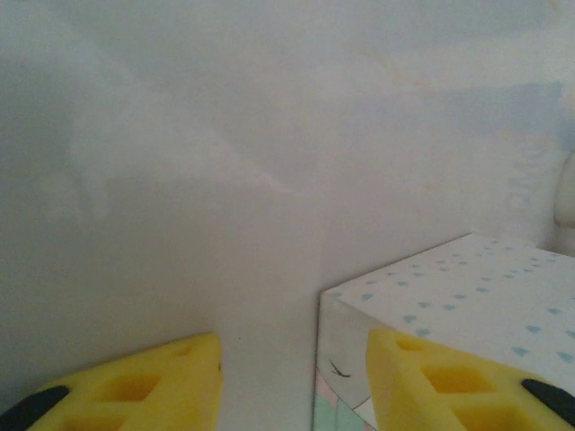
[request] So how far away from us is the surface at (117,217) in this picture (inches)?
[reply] I'd estimate 2.6 inches.
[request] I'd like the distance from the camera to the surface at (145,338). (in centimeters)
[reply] 7.5 centimeters.
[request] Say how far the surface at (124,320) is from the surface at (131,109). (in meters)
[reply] About 0.041 meters apart.
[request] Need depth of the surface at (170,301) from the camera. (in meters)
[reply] About 0.076 meters from the camera.
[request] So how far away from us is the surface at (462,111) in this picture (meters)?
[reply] Estimated at 0.142 meters.
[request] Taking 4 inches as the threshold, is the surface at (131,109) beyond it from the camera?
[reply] Nope
